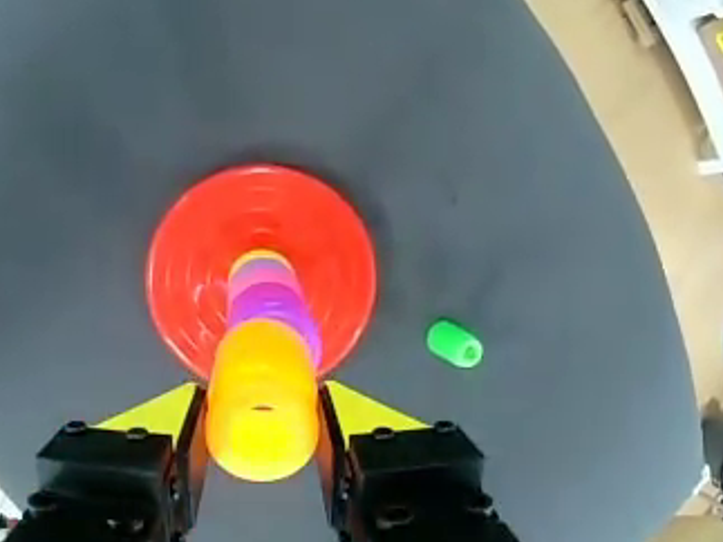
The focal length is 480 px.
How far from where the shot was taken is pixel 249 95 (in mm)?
339

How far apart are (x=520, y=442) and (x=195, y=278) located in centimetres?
34.1

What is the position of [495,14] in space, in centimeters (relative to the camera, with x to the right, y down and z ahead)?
(13.4, -23.1, 38.2)

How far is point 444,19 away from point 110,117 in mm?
295

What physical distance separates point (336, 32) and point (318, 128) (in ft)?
0.276

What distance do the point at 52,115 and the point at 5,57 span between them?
0.078 meters

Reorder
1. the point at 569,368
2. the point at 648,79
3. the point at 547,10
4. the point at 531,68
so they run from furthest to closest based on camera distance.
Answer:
the point at 648,79 → the point at 547,10 → the point at 569,368 → the point at 531,68

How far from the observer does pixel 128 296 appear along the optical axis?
0.333m

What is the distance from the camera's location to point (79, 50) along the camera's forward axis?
0.985 feet

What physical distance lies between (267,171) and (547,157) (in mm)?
255

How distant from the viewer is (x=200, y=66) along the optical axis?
327 millimetres

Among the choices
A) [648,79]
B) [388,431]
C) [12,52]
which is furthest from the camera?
[648,79]

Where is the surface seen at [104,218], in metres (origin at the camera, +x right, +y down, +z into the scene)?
(-0.195, -0.038, 0.322)

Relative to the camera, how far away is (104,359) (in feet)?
1.091

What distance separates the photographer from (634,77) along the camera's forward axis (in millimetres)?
1274

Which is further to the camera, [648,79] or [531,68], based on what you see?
[648,79]

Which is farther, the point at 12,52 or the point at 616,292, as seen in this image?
the point at 616,292

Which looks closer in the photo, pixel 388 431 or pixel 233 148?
pixel 388 431

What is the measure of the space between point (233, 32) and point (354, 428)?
13.22 inches

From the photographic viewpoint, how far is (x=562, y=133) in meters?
0.409

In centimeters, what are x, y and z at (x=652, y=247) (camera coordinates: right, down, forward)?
(32.4, -1.6, 45.1)

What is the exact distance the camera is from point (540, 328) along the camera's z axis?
42.1cm

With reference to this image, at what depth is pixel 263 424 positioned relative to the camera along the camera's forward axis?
10.5cm
